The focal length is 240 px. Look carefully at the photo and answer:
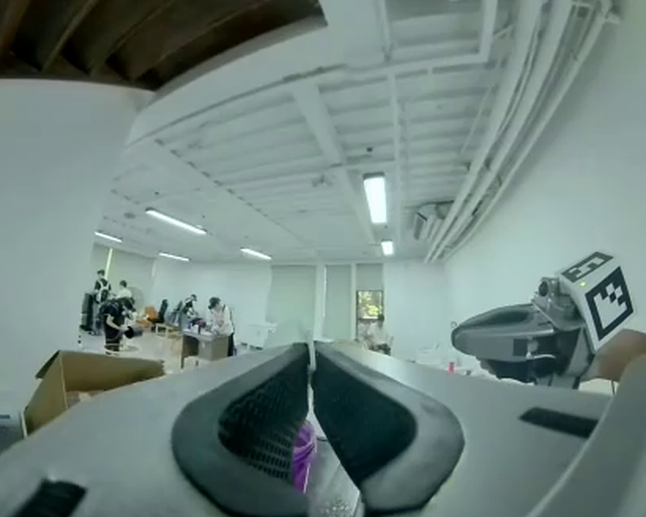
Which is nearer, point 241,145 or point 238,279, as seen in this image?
point 241,145

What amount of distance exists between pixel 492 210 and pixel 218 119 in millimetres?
3162

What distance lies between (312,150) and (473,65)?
1499mm

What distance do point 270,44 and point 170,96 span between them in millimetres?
742

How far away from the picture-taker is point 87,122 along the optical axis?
0.83 meters

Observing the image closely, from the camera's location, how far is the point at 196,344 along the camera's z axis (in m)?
4.30

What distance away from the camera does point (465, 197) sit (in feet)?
7.38

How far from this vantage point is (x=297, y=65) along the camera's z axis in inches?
38.87

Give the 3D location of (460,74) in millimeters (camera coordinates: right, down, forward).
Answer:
(930, -1150, 1170)

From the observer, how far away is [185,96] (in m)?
1.12

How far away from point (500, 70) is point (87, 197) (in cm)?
266.4

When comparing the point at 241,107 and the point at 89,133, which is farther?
the point at 241,107

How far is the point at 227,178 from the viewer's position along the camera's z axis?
105.06 inches

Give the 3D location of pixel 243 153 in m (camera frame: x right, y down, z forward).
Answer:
(-0.798, -1.050, 2.162)

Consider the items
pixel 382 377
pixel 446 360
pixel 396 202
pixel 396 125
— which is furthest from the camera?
pixel 446 360

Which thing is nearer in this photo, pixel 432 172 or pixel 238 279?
pixel 432 172

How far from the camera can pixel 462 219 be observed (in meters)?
2.80

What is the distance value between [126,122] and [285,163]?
1.55 meters

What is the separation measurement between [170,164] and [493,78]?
2978mm

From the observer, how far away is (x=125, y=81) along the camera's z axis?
2.992 ft

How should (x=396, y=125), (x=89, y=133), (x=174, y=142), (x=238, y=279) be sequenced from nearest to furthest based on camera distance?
(x=89, y=133) < (x=396, y=125) < (x=174, y=142) < (x=238, y=279)

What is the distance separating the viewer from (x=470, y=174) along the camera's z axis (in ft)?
5.92

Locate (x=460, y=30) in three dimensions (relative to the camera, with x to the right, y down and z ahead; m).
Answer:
(0.724, -1.091, 0.783)
